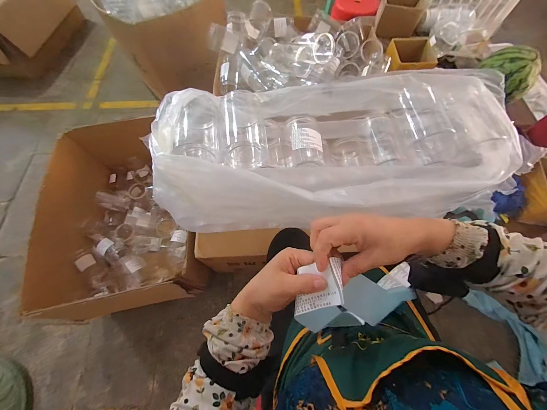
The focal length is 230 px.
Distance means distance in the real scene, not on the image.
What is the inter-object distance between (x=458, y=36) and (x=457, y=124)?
2.752ft

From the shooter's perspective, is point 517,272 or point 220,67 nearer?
point 517,272

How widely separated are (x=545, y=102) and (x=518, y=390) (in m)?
1.649

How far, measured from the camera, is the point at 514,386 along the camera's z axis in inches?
8.52

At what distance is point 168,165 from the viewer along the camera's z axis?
0.402m

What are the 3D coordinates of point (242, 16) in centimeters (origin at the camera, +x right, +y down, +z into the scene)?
(-12.4, -75.3, 93.4)

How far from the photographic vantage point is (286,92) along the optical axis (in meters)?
0.476

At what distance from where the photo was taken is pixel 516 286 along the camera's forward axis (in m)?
0.258

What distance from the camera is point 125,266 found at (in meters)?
0.965

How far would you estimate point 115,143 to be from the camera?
1.178m

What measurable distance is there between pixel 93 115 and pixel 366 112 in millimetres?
1711

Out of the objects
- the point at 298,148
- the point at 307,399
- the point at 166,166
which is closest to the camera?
the point at 307,399

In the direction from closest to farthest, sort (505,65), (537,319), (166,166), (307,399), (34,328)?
(307,399)
(537,319)
(166,166)
(505,65)
(34,328)

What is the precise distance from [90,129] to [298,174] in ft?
3.559

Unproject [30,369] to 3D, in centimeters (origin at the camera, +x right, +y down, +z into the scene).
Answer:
(-98.5, 67.0, 95.0)

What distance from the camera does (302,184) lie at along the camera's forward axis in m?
0.490

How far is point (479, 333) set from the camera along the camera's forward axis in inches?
40.58

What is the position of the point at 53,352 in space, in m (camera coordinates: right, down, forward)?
(-0.901, 0.608, 0.960)

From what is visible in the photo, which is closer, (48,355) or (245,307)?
(245,307)

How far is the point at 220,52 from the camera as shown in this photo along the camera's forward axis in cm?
89.5

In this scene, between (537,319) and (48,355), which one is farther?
(48,355)

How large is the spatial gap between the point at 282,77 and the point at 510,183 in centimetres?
72.1

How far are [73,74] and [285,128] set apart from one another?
192.0 cm
